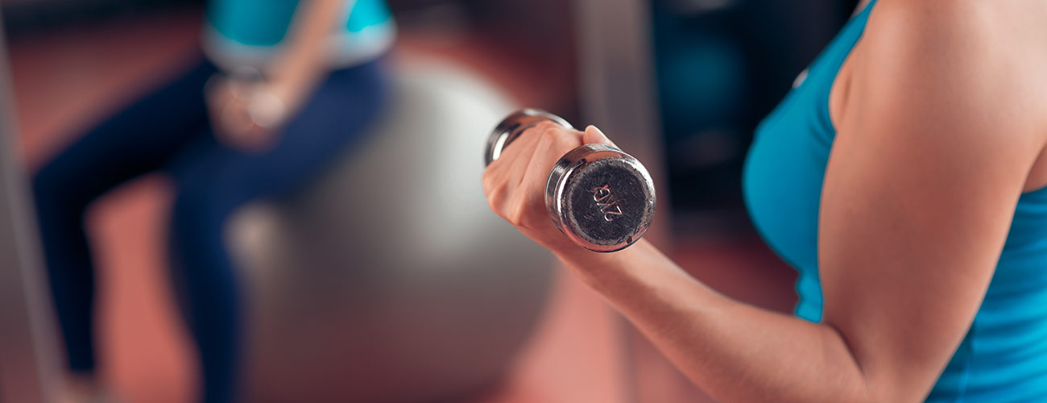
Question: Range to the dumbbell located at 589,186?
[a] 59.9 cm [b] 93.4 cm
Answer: [b] 93.4 cm

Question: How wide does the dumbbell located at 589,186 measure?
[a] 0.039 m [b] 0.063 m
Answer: [b] 0.063 m

